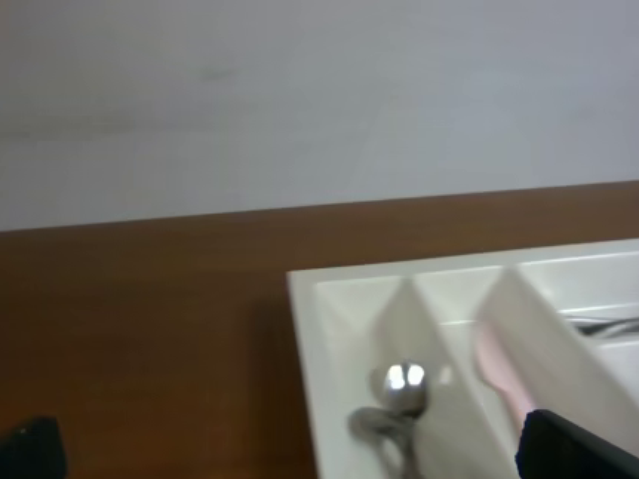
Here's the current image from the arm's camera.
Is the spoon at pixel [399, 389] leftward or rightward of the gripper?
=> right
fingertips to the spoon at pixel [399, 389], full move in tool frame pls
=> right: 68 mm; down: 135 mm; forward: 175 mm
